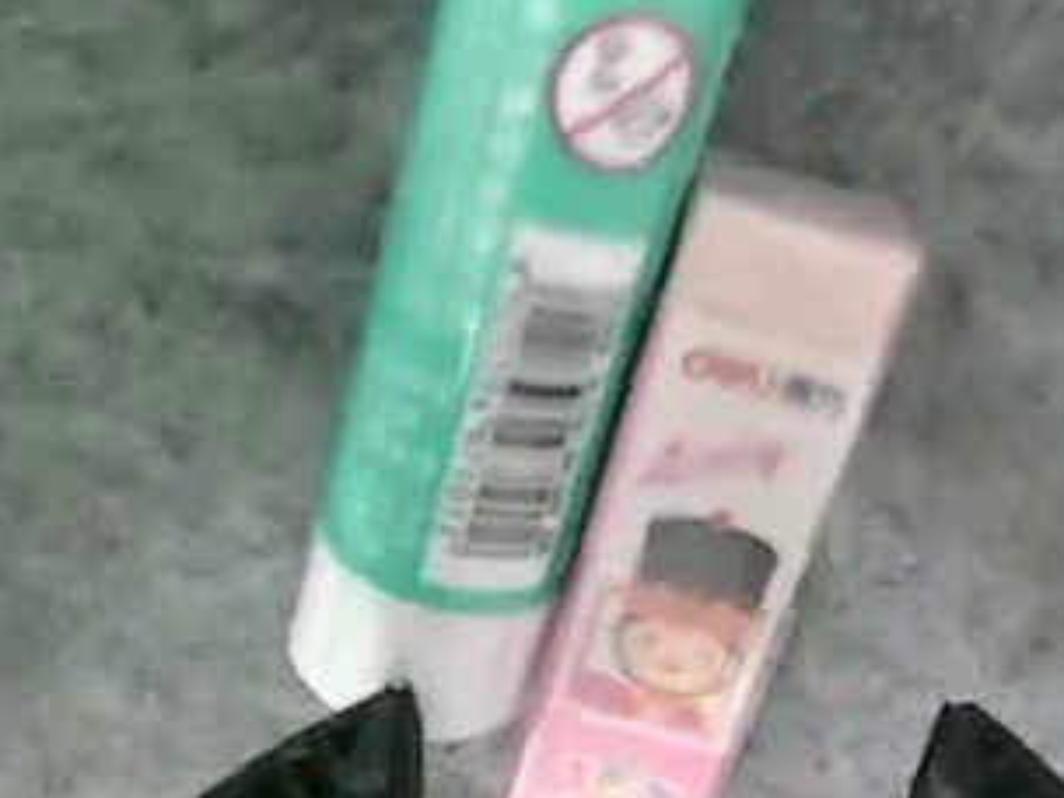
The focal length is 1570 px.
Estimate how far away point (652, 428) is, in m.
0.12
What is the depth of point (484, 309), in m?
0.11
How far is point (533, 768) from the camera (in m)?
0.13
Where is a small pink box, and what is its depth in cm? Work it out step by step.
Pixel: (792, 278)
Edges: (595, 500), (804, 571)
Apparent span = √((804 - 595)² + (571 - 500)²) = 221 px
Actual span ≈ 1.7 cm
Distance = focal length · actual span / apparent span = 1570 · 1.7 / 221 = 12.1 cm
